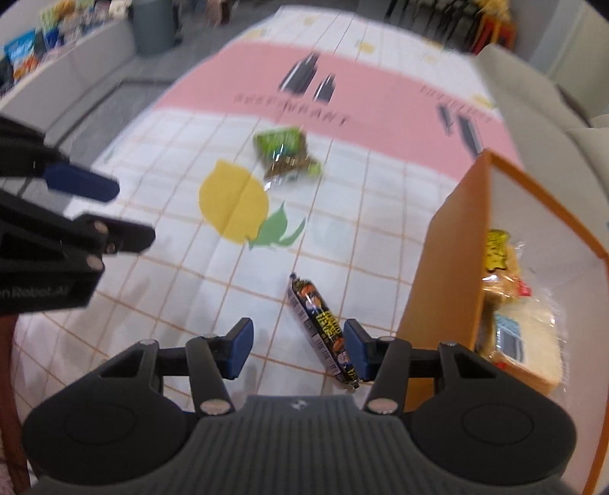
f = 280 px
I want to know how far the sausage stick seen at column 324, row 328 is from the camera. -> About 8.2in
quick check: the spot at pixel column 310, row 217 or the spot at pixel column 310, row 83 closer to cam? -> The spot at pixel column 310, row 217
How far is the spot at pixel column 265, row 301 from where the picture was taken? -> About 9.2in
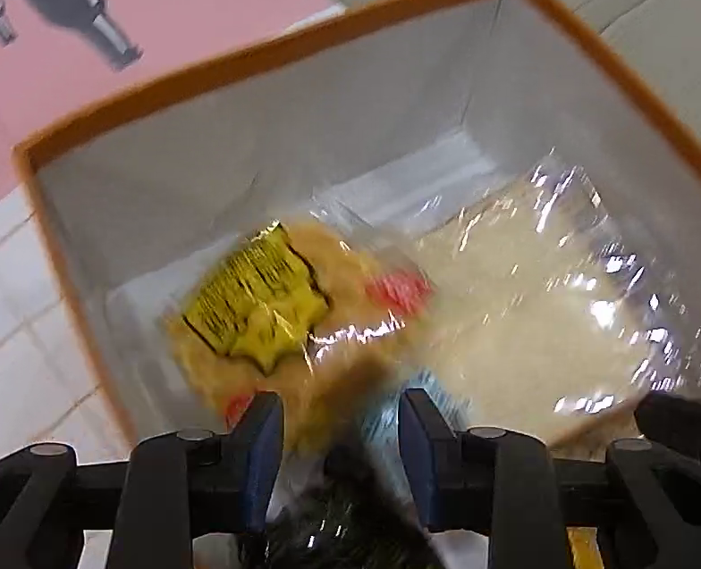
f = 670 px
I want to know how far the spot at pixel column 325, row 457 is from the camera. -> About 9.8in
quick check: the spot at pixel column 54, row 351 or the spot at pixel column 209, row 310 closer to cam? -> The spot at pixel column 209, row 310
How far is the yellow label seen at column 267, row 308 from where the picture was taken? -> About 8.9in
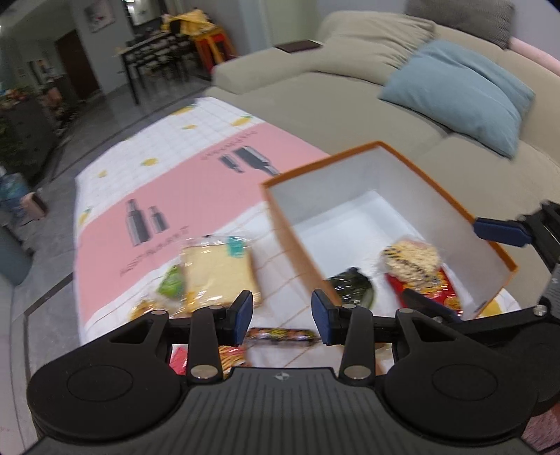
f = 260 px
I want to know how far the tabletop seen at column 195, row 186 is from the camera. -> About 22.6in
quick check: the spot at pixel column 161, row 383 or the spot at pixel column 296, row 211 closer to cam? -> The spot at pixel column 161, row 383
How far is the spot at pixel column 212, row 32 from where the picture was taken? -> About 80.9in
